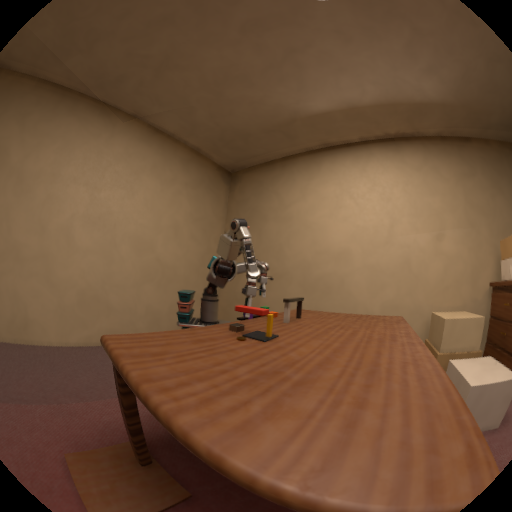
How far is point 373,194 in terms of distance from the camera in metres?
2.101

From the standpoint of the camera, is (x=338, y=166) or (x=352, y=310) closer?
(x=352, y=310)

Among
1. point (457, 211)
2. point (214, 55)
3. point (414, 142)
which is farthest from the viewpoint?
point (414, 142)

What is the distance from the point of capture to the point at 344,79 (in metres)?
1.303

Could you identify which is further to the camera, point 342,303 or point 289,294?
point 289,294

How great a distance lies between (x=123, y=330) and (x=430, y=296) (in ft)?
11.871

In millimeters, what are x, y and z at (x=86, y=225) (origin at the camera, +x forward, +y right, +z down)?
(1590, -1869, -336)

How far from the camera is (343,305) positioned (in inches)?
85.03

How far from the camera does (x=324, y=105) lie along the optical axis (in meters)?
1.749

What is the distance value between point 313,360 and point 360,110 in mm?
2597

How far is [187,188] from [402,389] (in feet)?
10.343

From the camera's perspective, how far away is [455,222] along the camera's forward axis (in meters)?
1.436

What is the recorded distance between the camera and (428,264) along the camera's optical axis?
1.623 meters

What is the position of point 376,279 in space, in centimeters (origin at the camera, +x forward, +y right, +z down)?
(197.8, 139.4, 27.2)

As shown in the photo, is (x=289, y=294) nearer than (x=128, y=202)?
No

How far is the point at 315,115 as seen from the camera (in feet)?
6.384

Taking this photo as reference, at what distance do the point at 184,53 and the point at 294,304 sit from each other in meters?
3.213

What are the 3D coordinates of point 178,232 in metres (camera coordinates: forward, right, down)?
(2.674, -1.114, -0.338)

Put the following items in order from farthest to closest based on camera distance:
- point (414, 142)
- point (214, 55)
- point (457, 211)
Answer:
point (414, 142), point (457, 211), point (214, 55)

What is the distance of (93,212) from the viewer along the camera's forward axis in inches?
65.03

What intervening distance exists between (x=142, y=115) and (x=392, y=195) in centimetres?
345.0

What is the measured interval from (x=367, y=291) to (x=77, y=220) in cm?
337.3

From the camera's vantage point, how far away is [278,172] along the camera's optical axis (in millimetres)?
2985
